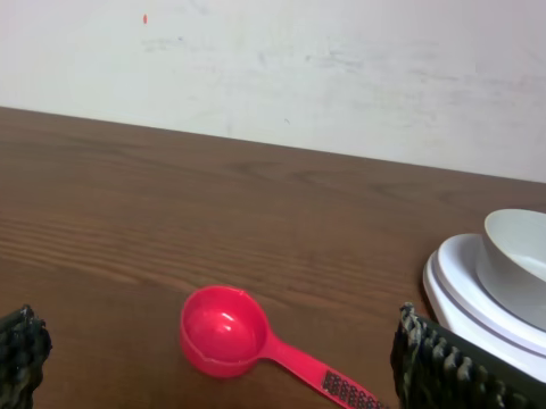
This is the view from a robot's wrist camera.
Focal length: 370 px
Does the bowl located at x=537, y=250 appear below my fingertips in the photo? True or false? False.
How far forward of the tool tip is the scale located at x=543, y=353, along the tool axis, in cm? Depth-wise, along the approach, the scale located at x=543, y=353 lies in front of the fingers by 12.4 cm.
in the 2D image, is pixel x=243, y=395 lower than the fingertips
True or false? True.
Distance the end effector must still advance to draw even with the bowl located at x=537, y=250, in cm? Looking down the gripper's axis, the fingertips are behind the bowl located at x=537, y=250 by 21.2 cm.
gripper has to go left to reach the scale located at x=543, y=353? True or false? False
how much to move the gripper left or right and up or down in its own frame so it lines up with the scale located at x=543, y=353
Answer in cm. In the gripper's frame, pointing the fingers straight at the scale located at x=543, y=353 calls for a shift of 23.6 cm to the right and 14.6 cm down.
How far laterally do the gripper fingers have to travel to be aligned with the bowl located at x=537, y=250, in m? Compared with the fingertips, the bowl located at x=537, y=250 sits off to the side by 0.287 m to the right.
